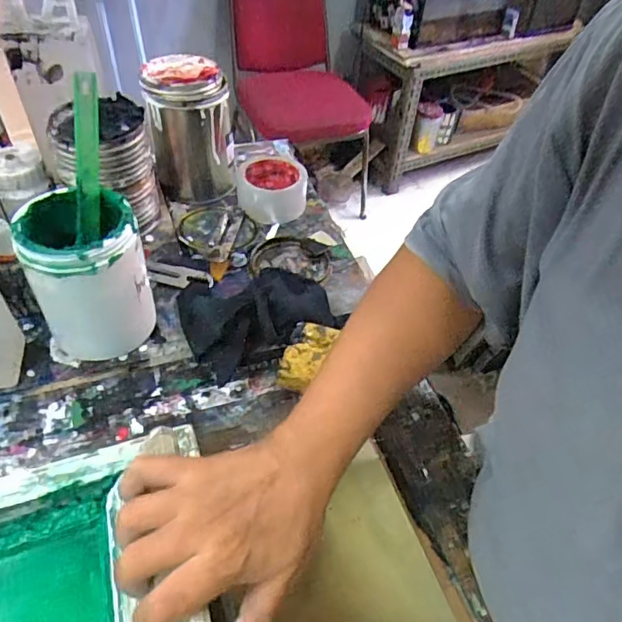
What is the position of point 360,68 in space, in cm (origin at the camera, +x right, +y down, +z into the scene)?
(20.7, -101.7, 217.6)

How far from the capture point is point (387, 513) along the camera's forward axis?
1.876 feet

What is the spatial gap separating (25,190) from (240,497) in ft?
1.464

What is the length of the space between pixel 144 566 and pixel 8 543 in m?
0.174

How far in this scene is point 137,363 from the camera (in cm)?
52.3

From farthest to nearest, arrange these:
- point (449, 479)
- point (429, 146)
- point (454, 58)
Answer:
point (429, 146)
point (454, 58)
point (449, 479)

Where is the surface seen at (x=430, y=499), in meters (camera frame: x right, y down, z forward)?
(0.106, 0.166, 0.457)

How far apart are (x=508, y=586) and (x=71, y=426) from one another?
39.0 cm

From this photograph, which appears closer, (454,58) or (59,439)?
(59,439)

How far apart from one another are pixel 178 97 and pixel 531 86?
7.372 feet

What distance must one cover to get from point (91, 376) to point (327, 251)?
12.40 inches

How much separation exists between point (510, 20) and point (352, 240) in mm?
1035

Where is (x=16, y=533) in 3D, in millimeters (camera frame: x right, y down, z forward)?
(-225, 170, 396)

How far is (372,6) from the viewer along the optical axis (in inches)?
80.94

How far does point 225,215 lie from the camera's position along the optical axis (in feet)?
2.251

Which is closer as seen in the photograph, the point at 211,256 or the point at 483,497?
the point at 483,497

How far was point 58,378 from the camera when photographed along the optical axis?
505mm

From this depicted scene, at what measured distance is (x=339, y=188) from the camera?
7.046 feet

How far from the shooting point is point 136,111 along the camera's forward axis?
569 mm

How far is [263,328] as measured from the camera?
549mm

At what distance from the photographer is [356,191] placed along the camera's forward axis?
2156 mm

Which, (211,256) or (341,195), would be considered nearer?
(211,256)

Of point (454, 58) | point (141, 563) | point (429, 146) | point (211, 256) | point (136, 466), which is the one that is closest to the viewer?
point (141, 563)
